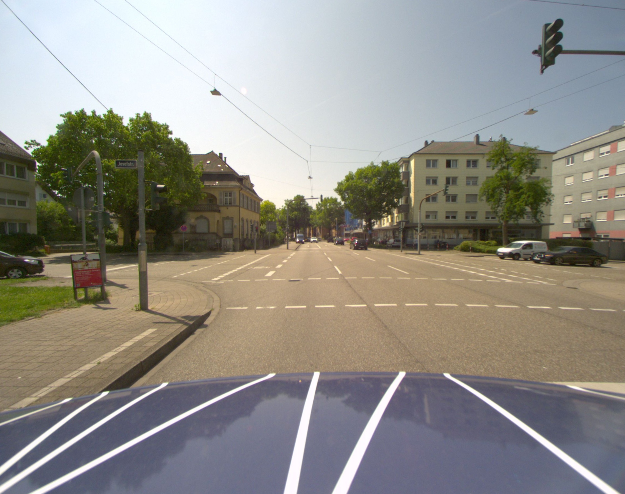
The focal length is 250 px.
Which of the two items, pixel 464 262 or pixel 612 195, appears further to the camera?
pixel 612 195

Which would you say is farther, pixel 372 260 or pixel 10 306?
pixel 372 260

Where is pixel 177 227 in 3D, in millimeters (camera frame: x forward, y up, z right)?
(28326, 2212, -15029)

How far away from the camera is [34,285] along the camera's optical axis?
10438 millimetres

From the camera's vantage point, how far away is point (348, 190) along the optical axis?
138ft

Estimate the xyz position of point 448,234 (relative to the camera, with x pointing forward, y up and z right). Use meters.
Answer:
(41.56, 2.03, 22.54)

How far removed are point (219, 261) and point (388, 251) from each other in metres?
18.7

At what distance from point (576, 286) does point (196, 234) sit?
3629 centimetres

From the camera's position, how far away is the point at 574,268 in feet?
57.7

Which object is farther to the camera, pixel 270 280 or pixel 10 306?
pixel 270 280

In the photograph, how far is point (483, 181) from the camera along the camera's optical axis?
40741 millimetres

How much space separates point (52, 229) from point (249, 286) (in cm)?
5460

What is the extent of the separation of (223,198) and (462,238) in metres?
38.0

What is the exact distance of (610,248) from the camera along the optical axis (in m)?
29.1

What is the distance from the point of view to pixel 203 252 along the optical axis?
1073 inches

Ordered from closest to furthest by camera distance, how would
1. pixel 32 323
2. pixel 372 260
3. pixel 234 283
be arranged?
1. pixel 32 323
2. pixel 234 283
3. pixel 372 260

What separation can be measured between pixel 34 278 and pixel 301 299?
49.3 ft

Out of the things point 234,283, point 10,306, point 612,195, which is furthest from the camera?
point 612,195

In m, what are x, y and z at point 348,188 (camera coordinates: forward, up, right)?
(40.86, 9.48, 5.82)

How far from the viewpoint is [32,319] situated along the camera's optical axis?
523 cm

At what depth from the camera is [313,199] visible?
32668 millimetres

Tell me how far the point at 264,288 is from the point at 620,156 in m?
61.0

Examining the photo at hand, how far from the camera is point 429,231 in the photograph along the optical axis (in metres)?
42.6
